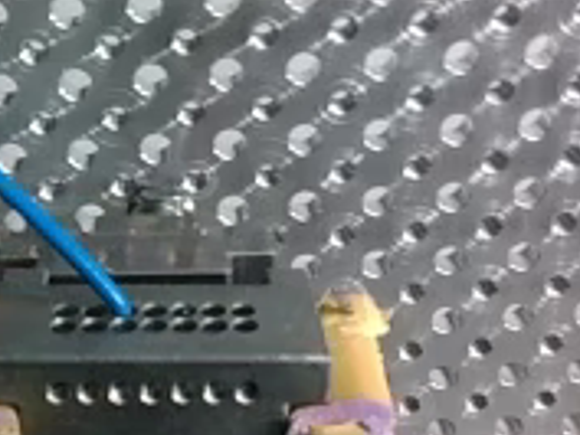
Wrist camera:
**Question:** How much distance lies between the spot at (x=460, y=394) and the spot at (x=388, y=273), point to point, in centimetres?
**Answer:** 5.5 cm.

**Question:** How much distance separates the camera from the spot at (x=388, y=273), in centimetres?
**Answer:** 33.1 cm.

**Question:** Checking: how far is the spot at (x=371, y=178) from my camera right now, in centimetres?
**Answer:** 31.5 cm.

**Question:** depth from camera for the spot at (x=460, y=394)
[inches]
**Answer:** 13.9 in.

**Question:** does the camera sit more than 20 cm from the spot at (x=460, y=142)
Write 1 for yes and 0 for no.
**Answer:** 1

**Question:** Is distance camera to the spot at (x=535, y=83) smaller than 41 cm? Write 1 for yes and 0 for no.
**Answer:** 1

